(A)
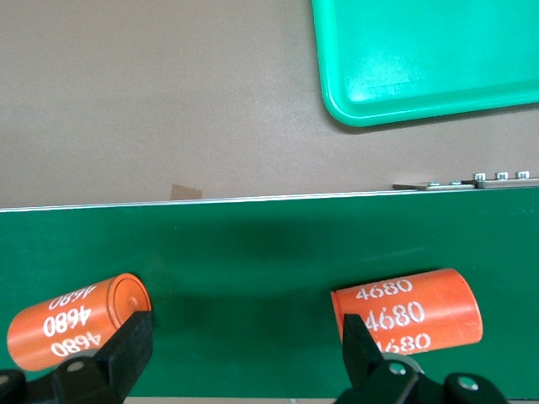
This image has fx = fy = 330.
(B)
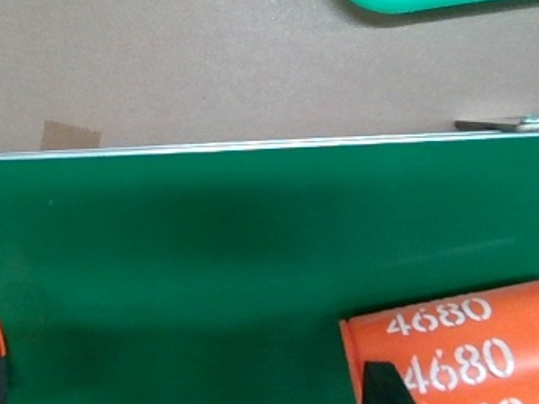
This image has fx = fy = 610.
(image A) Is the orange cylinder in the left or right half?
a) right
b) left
a

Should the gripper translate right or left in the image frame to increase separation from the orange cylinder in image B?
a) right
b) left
b

